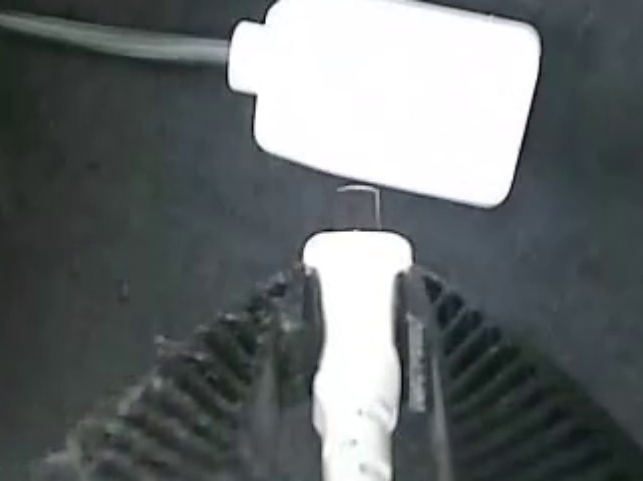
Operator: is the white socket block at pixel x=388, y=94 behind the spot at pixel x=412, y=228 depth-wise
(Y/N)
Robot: N.
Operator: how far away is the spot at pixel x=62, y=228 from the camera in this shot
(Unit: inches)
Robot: About 7.9 in from the camera.
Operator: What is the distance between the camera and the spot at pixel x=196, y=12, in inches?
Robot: I'd estimate 6.9 in.
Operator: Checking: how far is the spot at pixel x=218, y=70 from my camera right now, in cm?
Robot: Approximately 18.0 cm.
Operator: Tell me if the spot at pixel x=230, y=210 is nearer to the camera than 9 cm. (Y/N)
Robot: N.
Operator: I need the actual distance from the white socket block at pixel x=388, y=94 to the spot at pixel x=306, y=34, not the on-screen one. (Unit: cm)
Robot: They're about 1.8 cm apart.
